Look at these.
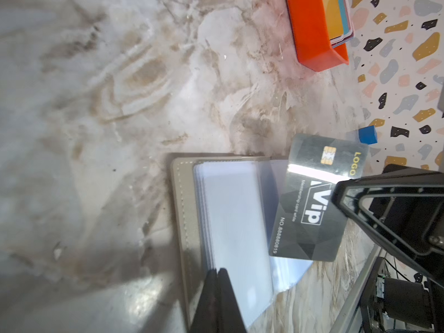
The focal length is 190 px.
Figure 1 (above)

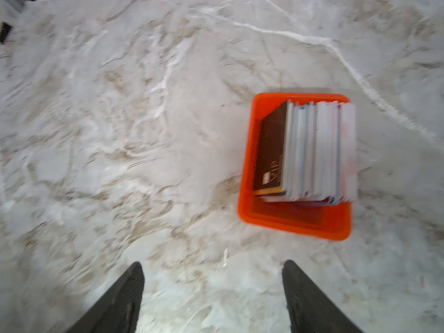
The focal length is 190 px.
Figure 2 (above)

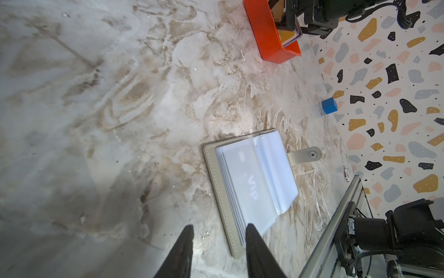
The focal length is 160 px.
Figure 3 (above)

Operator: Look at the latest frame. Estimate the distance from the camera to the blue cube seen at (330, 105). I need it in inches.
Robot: 18.5 inches
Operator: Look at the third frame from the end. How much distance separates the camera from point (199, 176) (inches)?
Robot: 4.2 inches
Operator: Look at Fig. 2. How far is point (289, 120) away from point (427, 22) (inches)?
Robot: 8.9 inches
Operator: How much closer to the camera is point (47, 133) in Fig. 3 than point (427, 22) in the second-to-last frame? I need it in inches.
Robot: 5.8 inches
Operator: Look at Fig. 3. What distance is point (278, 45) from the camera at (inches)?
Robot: 10.3 inches
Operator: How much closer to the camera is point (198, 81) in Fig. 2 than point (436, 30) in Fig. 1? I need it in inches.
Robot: 9.7 inches
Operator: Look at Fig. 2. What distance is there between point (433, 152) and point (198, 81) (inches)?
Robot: 11.1 inches
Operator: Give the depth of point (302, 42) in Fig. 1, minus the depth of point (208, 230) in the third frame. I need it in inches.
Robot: 4.5 inches
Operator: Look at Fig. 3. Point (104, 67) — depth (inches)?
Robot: 4.6 inches
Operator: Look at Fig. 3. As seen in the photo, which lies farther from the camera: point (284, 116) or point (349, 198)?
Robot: point (349, 198)
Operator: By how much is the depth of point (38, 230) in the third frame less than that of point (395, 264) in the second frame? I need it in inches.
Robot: 4.0 inches
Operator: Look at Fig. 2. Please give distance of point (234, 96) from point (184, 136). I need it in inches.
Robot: 3.4 inches
